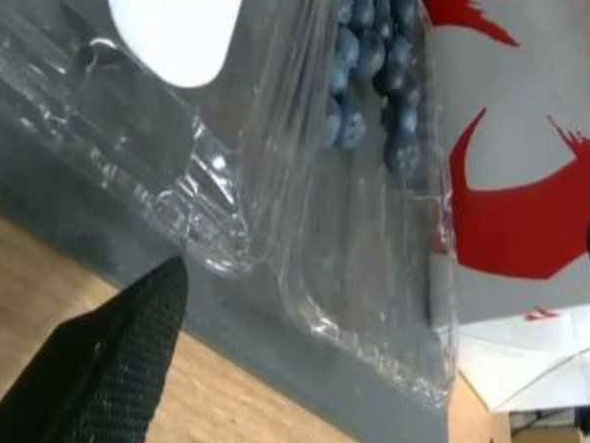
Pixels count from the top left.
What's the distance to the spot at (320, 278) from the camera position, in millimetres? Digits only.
221
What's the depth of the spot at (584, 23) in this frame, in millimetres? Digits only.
332
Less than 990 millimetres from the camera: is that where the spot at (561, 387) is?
yes
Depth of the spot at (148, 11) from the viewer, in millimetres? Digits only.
126
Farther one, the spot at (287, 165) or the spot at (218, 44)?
spot at (287, 165)
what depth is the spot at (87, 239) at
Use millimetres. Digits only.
128
